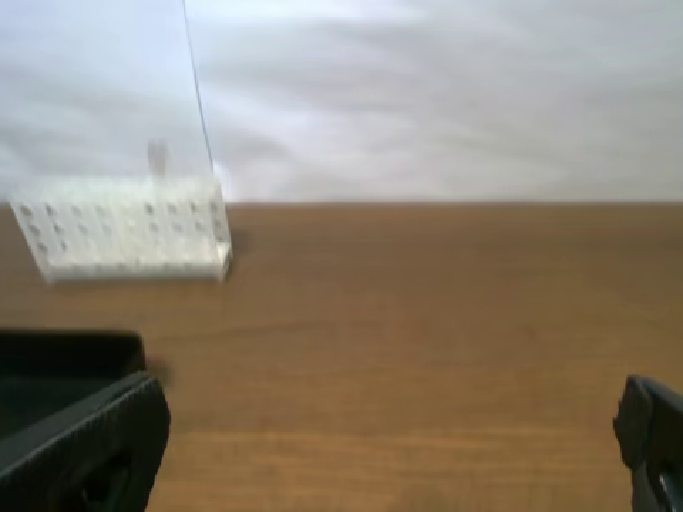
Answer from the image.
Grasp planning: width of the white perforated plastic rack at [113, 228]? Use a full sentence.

The white perforated plastic rack at [113, 228] is approximately 99 millimetres in width.

